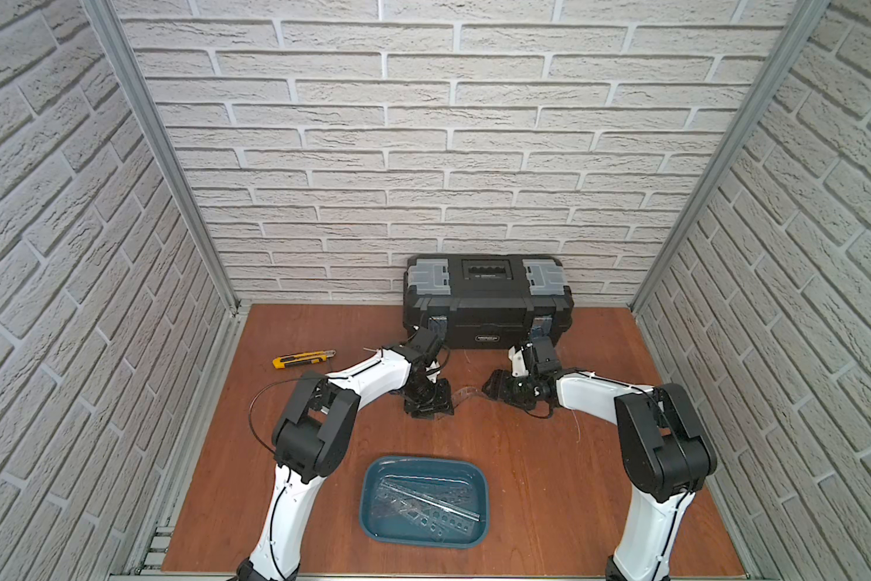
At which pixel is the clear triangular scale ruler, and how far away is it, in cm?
(434, 516), 85.4 cm
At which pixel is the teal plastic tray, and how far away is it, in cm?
(405, 500), 87.3 cm
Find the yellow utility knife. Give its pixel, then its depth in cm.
(295, 357), 109.8 cm
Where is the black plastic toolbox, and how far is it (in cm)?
(515, 302), 100.7 cm
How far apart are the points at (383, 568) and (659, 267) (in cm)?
100.4
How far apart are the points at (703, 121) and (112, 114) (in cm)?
114.6
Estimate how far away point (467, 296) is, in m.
1.01
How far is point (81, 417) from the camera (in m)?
0.70
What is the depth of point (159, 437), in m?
0.93
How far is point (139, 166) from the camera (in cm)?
84.6
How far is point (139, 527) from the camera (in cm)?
87.2
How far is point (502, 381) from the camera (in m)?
0.92
